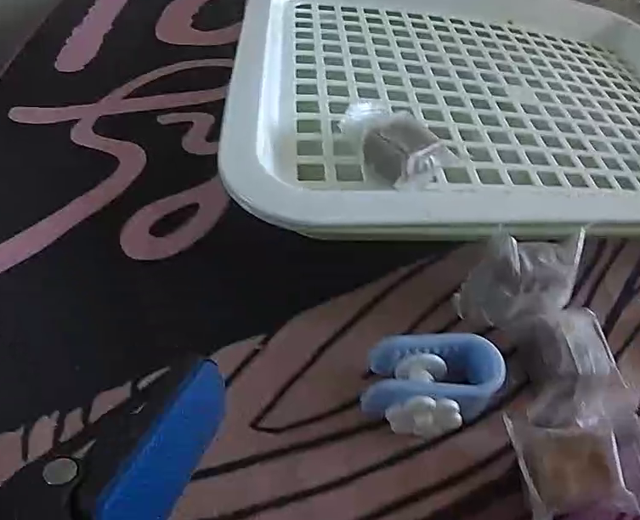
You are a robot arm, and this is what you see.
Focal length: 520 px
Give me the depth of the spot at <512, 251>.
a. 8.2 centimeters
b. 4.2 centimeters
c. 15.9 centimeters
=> c.
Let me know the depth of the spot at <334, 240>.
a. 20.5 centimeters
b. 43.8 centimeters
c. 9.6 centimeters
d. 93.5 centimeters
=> a.
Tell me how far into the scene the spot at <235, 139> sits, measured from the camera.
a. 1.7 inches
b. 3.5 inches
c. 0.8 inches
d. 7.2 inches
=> d.
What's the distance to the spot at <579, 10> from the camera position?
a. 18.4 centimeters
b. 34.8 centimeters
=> b.
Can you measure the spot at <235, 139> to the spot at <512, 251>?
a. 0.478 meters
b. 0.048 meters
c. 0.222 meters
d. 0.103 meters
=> d.
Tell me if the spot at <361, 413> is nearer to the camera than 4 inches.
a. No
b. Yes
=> a.
